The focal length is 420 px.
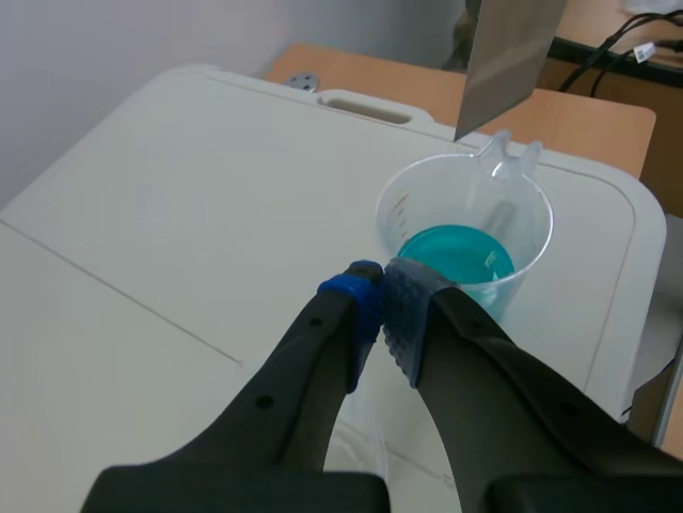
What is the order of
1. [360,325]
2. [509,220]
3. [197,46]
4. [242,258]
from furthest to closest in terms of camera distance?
[197,46], [242,258], [509,220], [360,325]

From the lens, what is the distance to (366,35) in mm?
1100

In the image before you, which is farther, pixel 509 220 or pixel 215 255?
pixel 215 255

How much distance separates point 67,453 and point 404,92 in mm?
693

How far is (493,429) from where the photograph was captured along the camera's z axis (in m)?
0.068

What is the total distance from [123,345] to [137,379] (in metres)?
0.033

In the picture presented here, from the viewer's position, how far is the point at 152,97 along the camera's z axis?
0.492 m

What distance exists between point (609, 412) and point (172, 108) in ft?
1.625

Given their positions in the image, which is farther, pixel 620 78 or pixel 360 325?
pixel 620 78

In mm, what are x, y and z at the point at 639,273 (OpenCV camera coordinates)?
(201, 5, 282)

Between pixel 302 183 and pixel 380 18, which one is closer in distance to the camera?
pixel 302 183

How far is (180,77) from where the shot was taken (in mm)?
507

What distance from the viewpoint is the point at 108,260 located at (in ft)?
1.201

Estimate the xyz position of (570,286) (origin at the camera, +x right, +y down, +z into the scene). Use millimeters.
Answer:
(155, 15, 286)

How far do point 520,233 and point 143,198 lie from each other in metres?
0.337

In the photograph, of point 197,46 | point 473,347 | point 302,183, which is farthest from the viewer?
point 197,46

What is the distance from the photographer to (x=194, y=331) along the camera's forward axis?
315mm

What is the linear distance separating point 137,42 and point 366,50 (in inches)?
27.13

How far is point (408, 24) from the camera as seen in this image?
4.164 feet

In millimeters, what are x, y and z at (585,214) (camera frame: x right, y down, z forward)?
(182, -38, 315)

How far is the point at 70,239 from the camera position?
1.268 feet

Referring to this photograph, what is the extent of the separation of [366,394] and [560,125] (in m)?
0.575

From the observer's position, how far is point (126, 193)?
409mm
